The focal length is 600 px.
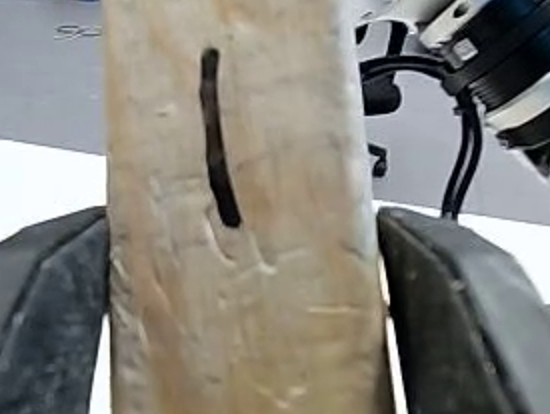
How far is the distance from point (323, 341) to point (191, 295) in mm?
19

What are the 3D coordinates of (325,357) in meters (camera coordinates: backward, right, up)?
(-0.084, 0.007, -0.020)

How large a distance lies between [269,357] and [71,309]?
28 mm

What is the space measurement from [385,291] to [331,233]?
0.012 meters

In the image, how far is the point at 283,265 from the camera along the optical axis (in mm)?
84

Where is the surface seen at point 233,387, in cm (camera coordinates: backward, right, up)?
(-8.5, -0.6, -2.5)

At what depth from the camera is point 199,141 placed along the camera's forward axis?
8.7 cm

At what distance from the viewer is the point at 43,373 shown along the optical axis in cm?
6.8

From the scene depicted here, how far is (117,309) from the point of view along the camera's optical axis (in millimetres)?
87

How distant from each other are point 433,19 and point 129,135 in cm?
24.7

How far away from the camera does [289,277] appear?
0.084m

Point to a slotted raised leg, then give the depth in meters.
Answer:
[235, 41], 0.087 meters

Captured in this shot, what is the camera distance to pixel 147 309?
0.086 meters

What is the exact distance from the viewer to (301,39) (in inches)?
3.49

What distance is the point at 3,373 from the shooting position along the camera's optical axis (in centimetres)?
6.0
